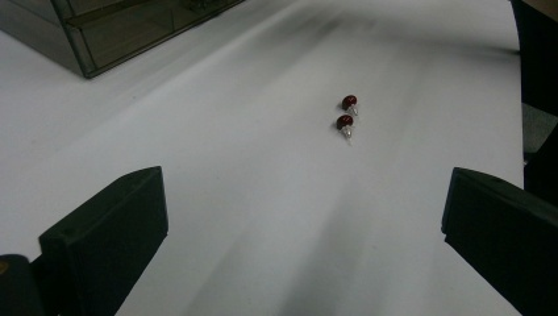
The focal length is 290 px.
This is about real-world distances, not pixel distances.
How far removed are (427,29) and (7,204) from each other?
395 millimetres

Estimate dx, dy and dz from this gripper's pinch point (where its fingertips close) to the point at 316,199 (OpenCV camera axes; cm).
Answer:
(1.1, 1.5, 4.6)

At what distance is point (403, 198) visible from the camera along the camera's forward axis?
0.558 ft

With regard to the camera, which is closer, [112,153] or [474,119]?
[112,153]

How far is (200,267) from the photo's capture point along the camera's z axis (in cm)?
12.7

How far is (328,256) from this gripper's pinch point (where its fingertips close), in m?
0.051

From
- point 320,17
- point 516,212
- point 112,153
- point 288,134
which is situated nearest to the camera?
point 516,212

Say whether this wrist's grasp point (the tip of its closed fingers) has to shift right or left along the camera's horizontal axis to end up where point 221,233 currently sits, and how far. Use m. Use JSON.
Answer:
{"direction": "left", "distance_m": 0.037}

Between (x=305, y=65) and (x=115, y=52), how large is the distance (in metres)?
0.143

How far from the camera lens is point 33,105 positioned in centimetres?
16.8

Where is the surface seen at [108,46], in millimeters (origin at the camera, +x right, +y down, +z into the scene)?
(-113, -74, 188)

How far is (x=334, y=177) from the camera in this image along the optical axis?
171 millimetres

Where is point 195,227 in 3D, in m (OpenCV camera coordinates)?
(-0.041, 0.033, 0.138)

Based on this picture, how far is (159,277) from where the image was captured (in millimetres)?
122

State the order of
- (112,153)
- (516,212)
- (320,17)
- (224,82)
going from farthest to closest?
(320,17)
(224,82)
(112,153)
(516,212)

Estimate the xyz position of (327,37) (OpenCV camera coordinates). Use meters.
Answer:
(0.046, -0.117, 0.276)

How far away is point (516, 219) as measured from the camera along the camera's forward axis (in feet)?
0.210

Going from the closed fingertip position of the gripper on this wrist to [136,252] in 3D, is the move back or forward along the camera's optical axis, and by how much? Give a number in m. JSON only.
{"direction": "back", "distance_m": 0.045}

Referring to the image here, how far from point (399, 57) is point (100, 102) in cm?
25.8

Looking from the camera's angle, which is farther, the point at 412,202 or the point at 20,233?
the point at 412,202

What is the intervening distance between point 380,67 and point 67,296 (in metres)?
0.268

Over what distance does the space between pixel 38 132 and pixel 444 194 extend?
0.240 m

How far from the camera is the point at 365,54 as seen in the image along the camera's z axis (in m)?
0.269

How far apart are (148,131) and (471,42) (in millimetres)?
358

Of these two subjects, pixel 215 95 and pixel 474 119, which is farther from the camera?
pixel 474 119

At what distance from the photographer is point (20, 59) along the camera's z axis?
0.625ft

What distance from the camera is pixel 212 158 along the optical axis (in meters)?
0.165
